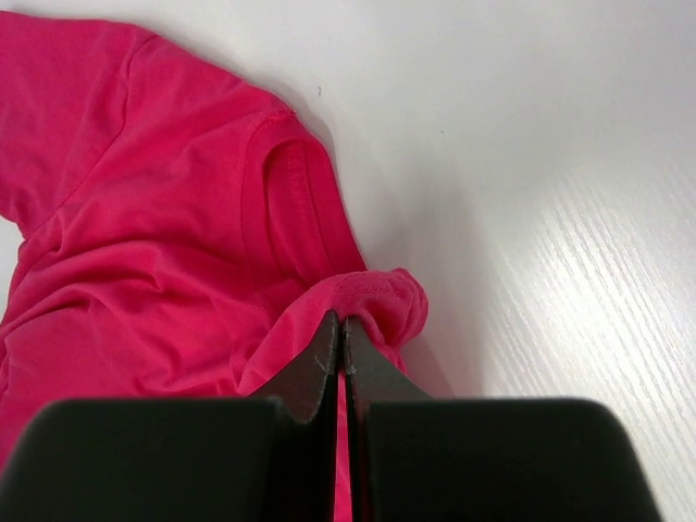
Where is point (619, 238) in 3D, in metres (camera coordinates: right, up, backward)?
(0.126, 0.011, -0.194)

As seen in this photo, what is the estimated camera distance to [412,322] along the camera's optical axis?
0.577 ft

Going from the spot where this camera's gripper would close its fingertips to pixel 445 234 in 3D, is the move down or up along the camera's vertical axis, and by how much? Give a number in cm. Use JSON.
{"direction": "up", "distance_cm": 3.5}

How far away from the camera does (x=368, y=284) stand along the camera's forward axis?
0.510 ft

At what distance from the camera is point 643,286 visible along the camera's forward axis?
0.634ft

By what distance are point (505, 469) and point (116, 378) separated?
14.17 inches

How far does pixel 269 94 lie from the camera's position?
9.62 inches

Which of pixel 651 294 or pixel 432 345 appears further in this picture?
pixel 432 345

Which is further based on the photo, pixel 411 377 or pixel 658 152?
pixel 411 377

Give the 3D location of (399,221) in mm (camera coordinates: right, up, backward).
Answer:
(29, 22, -233)

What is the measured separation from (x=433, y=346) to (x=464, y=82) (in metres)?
0.14

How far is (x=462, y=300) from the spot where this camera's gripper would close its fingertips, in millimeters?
101

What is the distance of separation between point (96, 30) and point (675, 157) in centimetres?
35.3

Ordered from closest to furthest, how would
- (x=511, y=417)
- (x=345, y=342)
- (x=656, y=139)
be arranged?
(x=511, y=417)
(x=345, y=342)
(x=656, y=139)

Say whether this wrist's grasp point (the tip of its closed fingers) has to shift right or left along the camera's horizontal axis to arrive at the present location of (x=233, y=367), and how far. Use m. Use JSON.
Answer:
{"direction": "left", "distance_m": 0.072}

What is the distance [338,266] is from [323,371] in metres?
0.15

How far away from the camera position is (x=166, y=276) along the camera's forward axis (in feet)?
0.95

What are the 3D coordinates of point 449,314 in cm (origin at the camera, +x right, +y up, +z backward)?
(5.6, -2.9, -23.1)

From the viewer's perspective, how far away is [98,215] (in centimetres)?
32.0

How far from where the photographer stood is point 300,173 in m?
0.24

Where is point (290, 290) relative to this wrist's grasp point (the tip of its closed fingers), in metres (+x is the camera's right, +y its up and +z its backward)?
(-0.032, 0.003, -0.113)

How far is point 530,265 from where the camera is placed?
0.691 ft

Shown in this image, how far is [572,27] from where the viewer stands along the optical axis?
0.611ft

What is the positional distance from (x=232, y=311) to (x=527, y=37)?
0.22m

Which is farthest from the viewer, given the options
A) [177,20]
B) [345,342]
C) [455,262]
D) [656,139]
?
[177,20]

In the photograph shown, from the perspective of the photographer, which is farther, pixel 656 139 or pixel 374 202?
pixel 374 202

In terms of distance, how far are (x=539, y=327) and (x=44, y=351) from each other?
37.6cm
